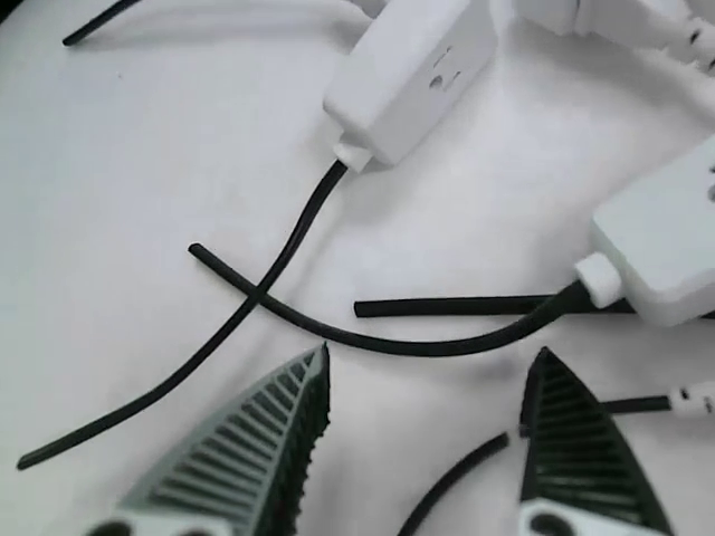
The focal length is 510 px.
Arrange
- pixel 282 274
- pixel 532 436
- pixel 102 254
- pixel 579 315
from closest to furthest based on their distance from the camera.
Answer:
1. pixel 532 436
2. pixel 579 315
3. pixel 282 274
4. pixel 102 254

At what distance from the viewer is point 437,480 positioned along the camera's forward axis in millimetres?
129

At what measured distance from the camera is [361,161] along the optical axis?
14.0 cm

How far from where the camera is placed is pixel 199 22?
176mm

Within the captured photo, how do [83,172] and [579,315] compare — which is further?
[83,172]

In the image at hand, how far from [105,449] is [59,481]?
2.1 centimetres

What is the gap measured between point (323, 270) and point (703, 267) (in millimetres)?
89

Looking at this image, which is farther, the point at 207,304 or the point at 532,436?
the point at 207,304

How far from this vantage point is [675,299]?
102mm

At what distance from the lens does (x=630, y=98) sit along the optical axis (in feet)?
0.419

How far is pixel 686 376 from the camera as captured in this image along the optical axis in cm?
11.4

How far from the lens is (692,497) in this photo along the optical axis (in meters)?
0.111

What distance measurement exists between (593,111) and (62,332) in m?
0.176

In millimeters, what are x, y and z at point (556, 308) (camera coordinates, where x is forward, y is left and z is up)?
(114, -47, -11)

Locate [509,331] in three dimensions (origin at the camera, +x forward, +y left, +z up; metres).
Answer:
(0.117, -0.038, -0.016)

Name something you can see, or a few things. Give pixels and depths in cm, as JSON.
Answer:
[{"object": "outlet socket", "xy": [413, 66], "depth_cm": 13.1}]

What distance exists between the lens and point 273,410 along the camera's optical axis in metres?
0.105

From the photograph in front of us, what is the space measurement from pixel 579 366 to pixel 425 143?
0.070 metres
